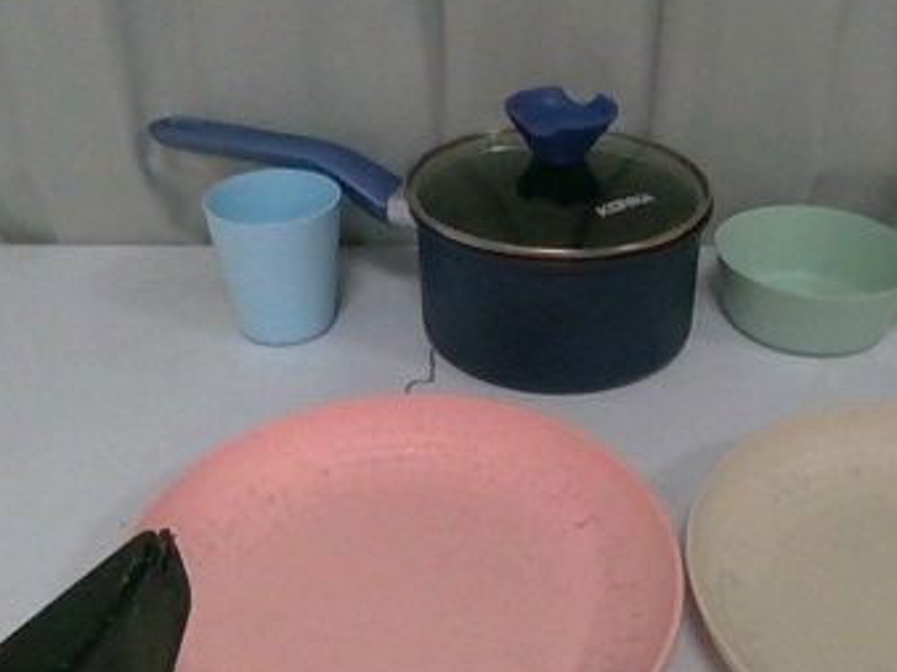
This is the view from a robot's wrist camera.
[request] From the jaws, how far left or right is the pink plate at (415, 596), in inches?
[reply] Approximately 1.7 in left.
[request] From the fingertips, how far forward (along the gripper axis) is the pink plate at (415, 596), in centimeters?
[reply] 24.9 cm.
